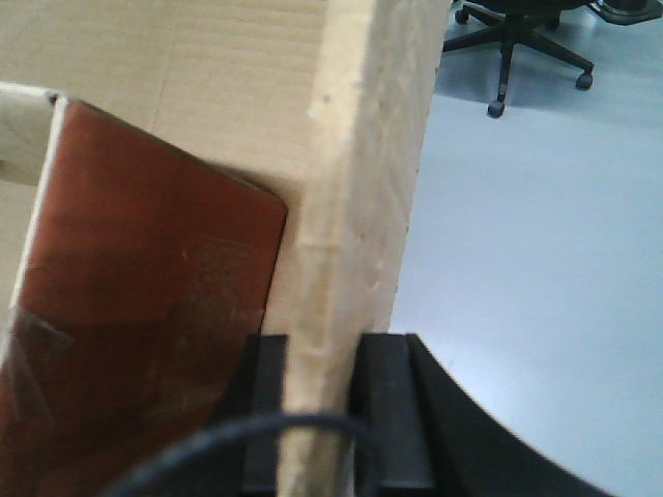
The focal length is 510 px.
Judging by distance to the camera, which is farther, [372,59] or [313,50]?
[313,50]

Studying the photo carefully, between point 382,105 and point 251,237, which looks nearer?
point 382,105

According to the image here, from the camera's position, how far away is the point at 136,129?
6.27 inches

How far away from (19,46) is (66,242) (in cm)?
23.9

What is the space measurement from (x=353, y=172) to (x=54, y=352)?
0.11m

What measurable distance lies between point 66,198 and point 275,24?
0.18 m

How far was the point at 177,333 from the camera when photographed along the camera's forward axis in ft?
0.66

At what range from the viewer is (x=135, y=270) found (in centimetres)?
17.0

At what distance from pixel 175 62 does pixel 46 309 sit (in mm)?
192

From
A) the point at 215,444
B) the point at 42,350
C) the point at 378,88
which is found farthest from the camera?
the point at 42,350

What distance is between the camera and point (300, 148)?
270 millimetres

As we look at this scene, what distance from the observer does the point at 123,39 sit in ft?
0.98

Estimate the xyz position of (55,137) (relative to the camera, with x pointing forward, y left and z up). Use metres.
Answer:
(0.139, 0.075, 0.026)

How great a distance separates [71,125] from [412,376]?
113mm

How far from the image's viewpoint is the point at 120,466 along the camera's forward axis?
7.23 inches

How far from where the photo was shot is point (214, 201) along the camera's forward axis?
0.21 meters

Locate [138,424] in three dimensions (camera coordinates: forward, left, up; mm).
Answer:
(190, 71, -71)

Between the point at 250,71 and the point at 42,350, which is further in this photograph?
the point at 250,71

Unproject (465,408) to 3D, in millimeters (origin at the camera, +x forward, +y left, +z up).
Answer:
(83, -21, -28)

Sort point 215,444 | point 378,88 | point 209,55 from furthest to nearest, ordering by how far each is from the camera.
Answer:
point 209,55
point 378,88
point 215,444

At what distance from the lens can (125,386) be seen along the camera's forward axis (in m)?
0.18

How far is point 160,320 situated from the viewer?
7.44 inches

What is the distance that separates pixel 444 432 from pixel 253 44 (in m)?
0.25
